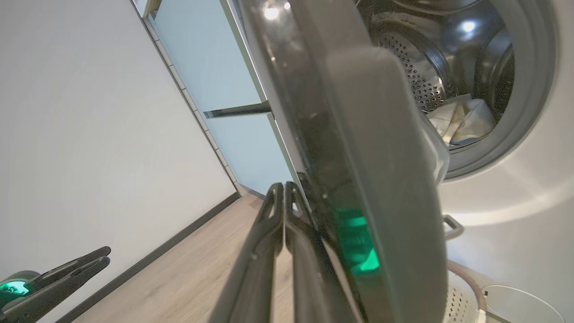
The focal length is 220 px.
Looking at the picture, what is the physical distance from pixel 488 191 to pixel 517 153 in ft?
0.196

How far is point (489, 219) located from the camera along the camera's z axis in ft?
0.919

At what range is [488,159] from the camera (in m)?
0.257

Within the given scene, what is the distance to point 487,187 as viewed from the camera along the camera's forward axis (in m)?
0.265

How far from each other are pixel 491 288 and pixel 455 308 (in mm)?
107

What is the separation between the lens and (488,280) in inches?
13.22

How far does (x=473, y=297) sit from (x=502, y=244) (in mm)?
166

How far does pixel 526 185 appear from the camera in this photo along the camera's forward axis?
0.230 m

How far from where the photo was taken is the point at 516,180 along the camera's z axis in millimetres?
237

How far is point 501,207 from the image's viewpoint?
0.857ft

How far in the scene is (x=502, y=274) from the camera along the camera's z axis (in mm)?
311

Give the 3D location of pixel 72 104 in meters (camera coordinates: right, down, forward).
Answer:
(-0.855, -0.230, 0.844)

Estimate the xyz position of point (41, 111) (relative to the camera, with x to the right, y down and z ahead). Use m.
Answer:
(-0.933, -0.192, 0.787)

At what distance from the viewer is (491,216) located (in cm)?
27.6

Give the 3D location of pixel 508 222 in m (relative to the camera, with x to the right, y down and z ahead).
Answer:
(0.287, 0.077, 0.263)
